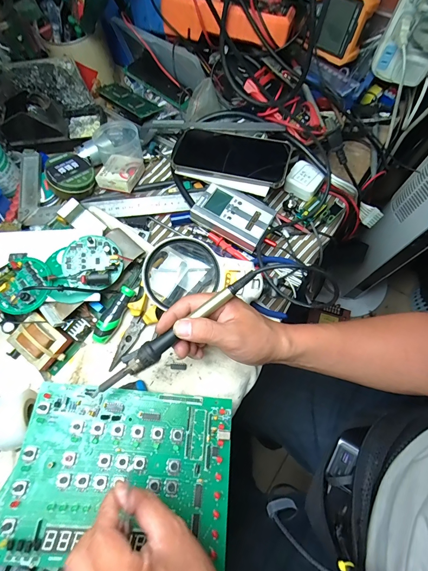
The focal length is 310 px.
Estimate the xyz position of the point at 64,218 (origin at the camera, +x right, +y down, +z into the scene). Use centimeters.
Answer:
(-20.5, -9.2, 42.9)

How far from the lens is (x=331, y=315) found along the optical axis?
0.964m

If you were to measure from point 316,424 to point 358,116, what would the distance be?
1.626 ft

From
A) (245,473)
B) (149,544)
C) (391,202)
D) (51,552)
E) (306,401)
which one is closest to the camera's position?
(149,544)

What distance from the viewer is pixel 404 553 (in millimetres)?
282

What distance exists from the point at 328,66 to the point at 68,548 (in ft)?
2.219

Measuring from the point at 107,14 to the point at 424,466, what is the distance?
71.9 centimetres

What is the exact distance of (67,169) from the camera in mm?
455

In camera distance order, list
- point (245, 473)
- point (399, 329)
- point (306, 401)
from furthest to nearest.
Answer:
point (245, 473), point (306, 401), point (399, 329)

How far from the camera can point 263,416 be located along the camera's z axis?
545 millimetres

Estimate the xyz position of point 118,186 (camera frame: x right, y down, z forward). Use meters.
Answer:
(-0.143, -0.148, 0.467)

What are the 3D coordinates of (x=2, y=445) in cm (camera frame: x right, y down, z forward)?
(-22.6, 17.1, 33.5)

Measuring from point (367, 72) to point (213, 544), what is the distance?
670mm

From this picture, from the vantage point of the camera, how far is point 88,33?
44.7 cm

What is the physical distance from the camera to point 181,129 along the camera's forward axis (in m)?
0.477

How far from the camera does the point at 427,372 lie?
0.339m

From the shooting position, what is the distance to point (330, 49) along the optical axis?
46.0 centimetres

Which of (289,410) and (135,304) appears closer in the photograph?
(135,304)

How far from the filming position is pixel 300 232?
1.501 ft

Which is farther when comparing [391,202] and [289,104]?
[391,202]

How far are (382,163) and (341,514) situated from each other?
523mm

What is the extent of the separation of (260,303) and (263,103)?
11.21 inches

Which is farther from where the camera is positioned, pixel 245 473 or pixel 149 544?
pixel 245 473
